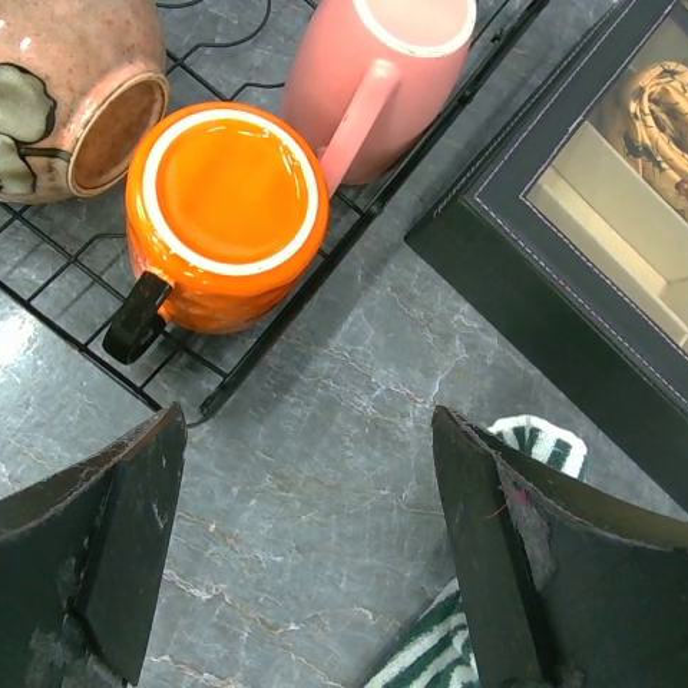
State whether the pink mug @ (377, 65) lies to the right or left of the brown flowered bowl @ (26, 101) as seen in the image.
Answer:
right
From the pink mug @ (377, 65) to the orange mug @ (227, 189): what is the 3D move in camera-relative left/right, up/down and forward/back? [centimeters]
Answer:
left 6.2 cm, down 5.6 cm and back 1.0 cm
